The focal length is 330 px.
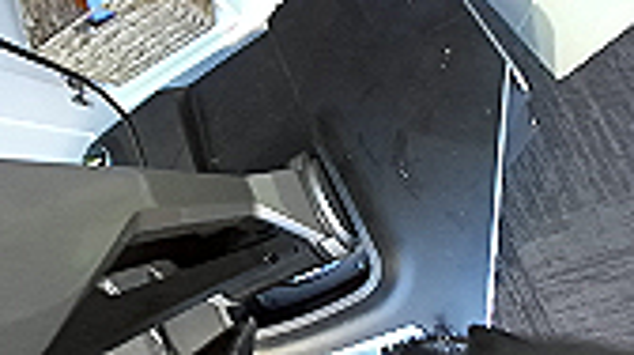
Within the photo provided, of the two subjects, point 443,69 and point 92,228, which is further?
point 443,69

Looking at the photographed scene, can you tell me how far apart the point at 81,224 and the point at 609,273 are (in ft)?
2.565

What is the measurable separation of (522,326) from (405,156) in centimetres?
48.0

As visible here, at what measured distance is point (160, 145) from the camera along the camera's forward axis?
53.2 cm

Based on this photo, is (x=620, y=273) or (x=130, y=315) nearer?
(x=130, y=315)

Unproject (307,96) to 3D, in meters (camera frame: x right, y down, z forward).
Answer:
(-0.001, -0.115, 0.448)

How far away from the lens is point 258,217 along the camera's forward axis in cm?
26.4

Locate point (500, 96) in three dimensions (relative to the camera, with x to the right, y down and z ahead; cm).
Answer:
(21.2, -9.3, 36.1)

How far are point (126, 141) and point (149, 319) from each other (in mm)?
502

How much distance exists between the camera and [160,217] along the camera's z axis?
168 mm

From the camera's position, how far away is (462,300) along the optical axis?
0.349m

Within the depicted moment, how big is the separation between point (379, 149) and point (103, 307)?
0.333 metres

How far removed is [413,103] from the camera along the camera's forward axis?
1.293ft

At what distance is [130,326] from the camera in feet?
0.427

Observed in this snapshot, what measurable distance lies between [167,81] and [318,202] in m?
0.621

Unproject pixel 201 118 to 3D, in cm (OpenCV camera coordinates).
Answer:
(-17.9, -10.4, 55.4)

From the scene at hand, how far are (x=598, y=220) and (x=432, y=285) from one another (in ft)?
1.455

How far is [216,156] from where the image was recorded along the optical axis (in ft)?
1.713

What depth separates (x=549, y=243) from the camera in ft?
1.994

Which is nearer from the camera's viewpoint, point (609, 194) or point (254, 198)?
point (254, 198)

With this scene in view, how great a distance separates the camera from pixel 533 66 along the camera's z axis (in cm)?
61.4

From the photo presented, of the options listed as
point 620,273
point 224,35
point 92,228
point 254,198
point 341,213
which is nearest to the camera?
point 92,228

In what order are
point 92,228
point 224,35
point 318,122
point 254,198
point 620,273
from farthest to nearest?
point 224,35, point 620,273, point 318,122, point 254,198, point 92,228
